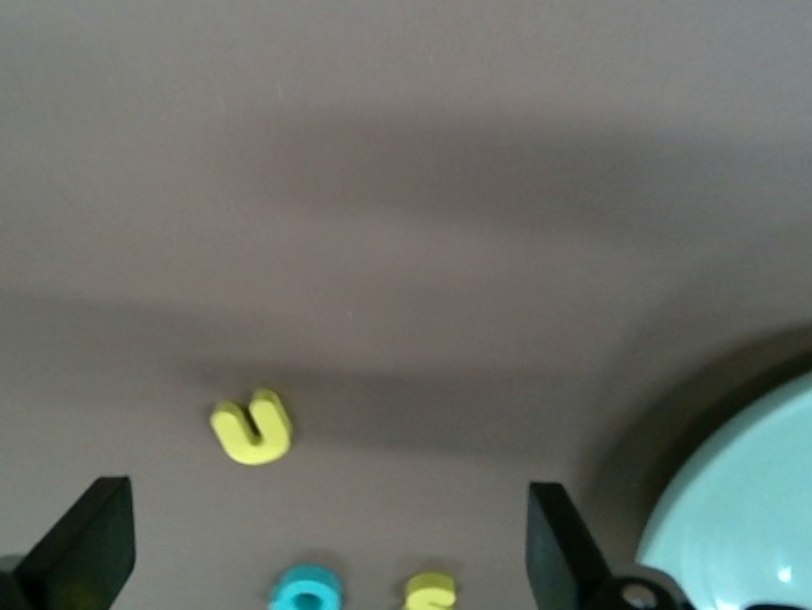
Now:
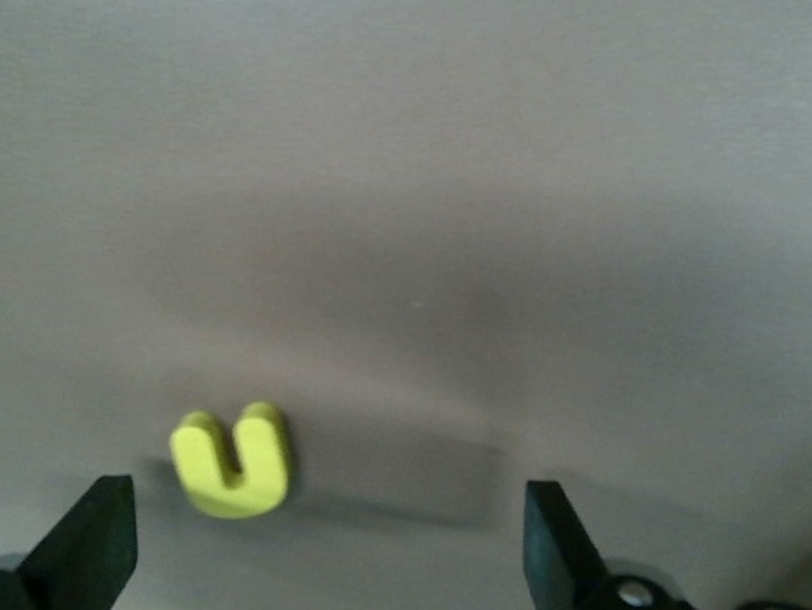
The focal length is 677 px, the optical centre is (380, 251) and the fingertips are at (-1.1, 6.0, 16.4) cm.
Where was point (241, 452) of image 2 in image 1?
[256, 422]
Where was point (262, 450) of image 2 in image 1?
[270, 419]
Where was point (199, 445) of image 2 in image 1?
[228, 421]
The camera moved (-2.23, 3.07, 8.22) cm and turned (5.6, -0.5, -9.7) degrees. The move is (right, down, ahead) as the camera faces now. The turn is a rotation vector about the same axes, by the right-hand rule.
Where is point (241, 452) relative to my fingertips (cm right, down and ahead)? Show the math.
In image 1: (256, 422)
Lens distortion: small
Corrected for the turn = (256, 422) rotated by (-5.6, 0.5, 9.7) degrees = (225, 470)
Shift in y = 470 - 452 = 18 px
Pixels from centre = 470 - 251 = 219 px
Depth = (focal length × move down - pixels from centre × move ahead) / shift = (677 × 3.07 - 219 × 8.22) / 18 = (2078.39 - 1800.18) / 18 = 278.21 / 18 = 15.5 cm
Right of the camera = (x - centre x) × depth / focal length = (241 - 380) × 15.5 / 677 = -3.2 cm
Down from the camera = (y - centre y) × depth / focal length = (452 - 251) × 15.5 / 677 = 4.6 cm
From the fingertips = (right, down, depth) - fingertips = (-3.2, 4.6, 15.5) - (-1.1, 6.0, 16.4) = (-2.1, -1.4, -0.9) cm
If I closed now, would that point be between the fingertips? maybe
